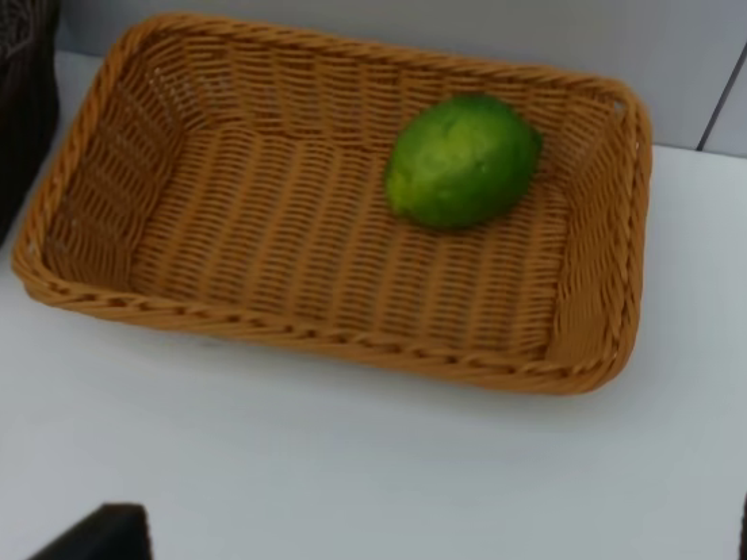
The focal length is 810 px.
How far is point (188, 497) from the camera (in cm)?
40.6
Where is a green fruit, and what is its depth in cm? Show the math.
Location: (463, 161)
Edges: (398, 137), (528, 189)
Size in pixels = sqrt((528 - 398)**2 + (189 - 137)**2) = 140 px
True size ~ 8.0 cm
Depth = focal length * true size / size in pixels = 810 * 8.0 / 140 = 46.3 cm
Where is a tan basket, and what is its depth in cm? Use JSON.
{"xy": [210, 202], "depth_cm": 48.8}
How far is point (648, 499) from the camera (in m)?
0.414
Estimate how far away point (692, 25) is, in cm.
45.5
